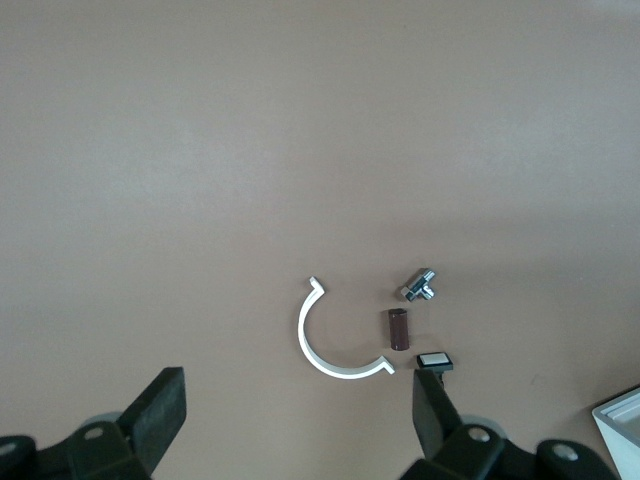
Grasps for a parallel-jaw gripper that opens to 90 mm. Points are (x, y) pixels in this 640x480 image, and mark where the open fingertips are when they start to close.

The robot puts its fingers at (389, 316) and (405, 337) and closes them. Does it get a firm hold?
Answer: No

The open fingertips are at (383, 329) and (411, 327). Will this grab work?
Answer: Yes

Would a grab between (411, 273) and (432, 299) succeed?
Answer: Yes

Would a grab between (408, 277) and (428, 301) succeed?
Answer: Yes

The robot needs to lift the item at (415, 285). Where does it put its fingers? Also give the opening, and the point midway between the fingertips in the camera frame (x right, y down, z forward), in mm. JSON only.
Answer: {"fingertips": [[409, 273], [432, 301]], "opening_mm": 58, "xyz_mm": [156, 69, 616]}

